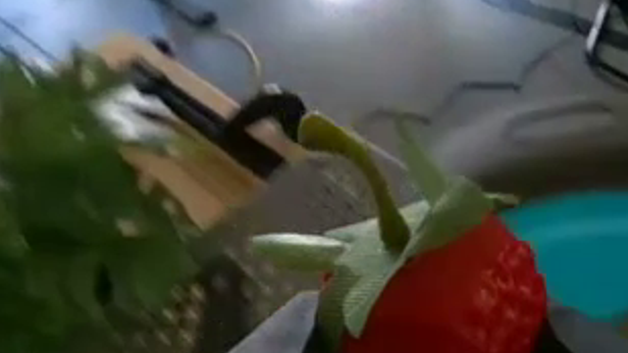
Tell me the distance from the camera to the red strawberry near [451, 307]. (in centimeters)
8.2 cm
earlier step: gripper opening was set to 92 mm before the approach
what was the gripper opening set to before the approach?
92 mm
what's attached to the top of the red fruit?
a green stem and leaves
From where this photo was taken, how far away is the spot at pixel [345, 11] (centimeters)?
226.4 cm
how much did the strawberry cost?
can't tell from a photo
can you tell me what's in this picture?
it's a blurry close-up of a red strawberry-like fruit with a green stem and leaves, with green foliage on the left, something turquoise on the right and a grey floor behind.
